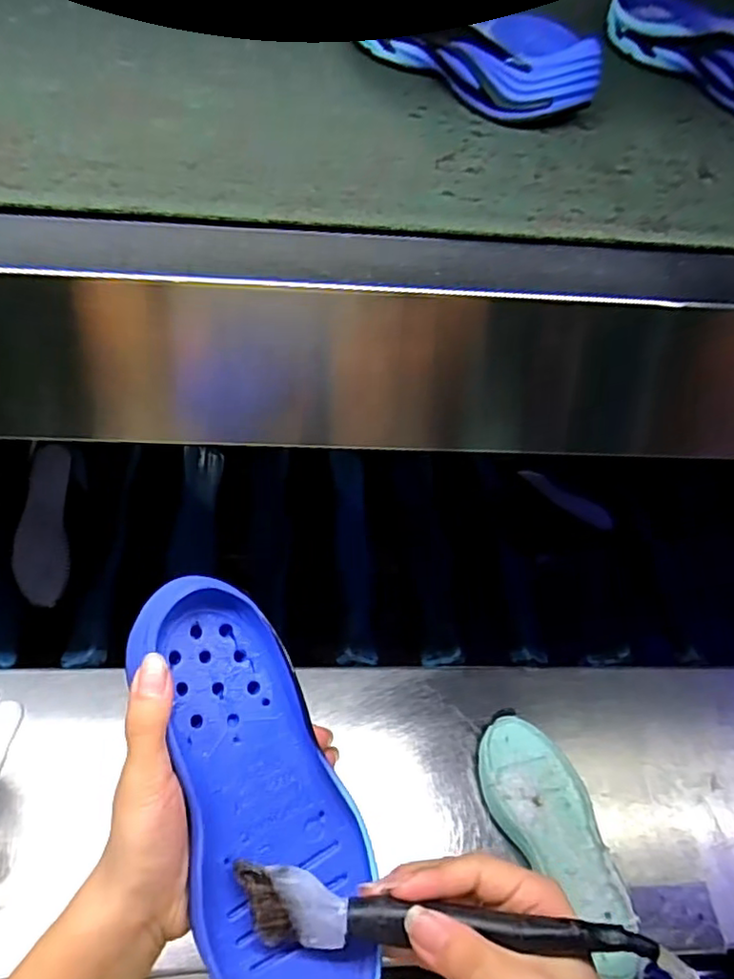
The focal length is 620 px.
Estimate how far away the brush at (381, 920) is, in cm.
26.5
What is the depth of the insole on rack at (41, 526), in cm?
66.9
